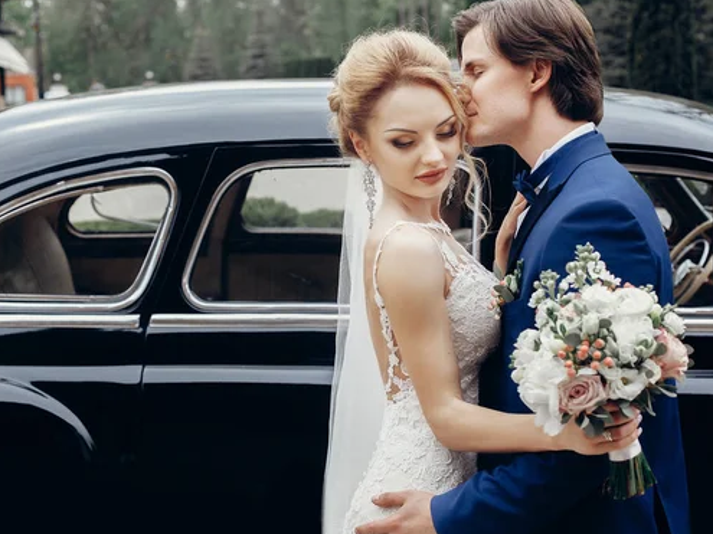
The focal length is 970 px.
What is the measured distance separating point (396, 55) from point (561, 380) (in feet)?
2.71

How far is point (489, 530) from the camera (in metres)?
2.04

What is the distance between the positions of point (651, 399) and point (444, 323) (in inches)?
17.7

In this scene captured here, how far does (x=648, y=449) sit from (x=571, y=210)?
54cm

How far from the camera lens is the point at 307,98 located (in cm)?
309

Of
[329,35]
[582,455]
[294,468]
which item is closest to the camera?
[582,455]

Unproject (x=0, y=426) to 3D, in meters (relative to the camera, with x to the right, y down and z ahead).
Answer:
(-1.02, 0.46, 2.76)

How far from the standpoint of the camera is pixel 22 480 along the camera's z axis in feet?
9.18

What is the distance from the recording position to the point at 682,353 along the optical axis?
176cm

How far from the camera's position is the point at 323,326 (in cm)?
290

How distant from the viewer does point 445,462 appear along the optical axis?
220 centimetres

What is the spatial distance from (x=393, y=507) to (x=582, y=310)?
0.73 metres

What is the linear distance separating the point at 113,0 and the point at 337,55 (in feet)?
68.3

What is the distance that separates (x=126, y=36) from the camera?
2799 inches

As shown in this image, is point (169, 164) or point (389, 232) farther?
point (169, 164)

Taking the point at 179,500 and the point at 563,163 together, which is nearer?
the point at 563,163

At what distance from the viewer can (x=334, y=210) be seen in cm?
470

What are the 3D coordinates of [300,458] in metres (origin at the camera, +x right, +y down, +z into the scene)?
(-0.16, 0.56, 2.83)

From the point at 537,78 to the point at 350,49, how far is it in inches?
17.6

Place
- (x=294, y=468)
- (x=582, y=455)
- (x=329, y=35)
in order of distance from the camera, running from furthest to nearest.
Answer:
(x=329, y=35)
(x=294, y=468)
(x=582, y=455)

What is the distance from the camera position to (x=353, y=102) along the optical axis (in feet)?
7.12

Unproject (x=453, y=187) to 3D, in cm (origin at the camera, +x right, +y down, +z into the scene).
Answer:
(30, -25, 307)
